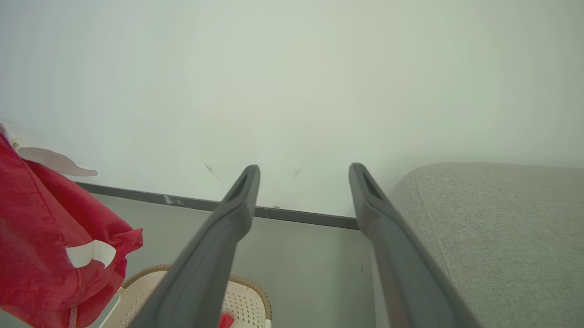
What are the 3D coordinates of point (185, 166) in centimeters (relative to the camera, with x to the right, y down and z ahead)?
(-31.1, 1.1, 65.6)

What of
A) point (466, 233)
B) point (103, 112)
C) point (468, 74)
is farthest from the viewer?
point (103, 112)

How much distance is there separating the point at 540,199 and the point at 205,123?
59.9cm

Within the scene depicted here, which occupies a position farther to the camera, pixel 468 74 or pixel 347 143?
pixel 347 143

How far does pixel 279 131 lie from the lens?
1.706 feet

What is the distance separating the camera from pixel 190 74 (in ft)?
1.593

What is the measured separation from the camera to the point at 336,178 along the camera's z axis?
0.562 meters

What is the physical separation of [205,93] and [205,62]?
6.8cm

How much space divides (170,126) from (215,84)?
0.192 meters

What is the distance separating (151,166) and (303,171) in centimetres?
47.1

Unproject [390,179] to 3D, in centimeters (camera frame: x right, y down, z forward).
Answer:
(22.9, 3.8, 52.8)

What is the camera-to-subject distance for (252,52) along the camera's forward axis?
1.415ft

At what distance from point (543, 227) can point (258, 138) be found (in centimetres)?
48.4

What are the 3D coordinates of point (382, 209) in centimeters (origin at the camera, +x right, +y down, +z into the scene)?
(3.1, 1.6, 7.8)

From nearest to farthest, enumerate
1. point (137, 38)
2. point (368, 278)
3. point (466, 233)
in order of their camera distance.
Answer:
point (466, 233), point (137, 38), point (368, 278)

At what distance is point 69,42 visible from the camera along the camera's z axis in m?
0.501

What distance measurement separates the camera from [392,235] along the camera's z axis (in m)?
0.069

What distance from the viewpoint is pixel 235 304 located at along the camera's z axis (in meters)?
0.435

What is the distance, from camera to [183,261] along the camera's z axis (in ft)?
0.207

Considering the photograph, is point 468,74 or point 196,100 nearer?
point 468,74

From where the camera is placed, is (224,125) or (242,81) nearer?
(242,81)

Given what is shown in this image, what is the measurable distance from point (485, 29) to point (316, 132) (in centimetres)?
32.2

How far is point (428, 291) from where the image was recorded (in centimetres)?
5.4
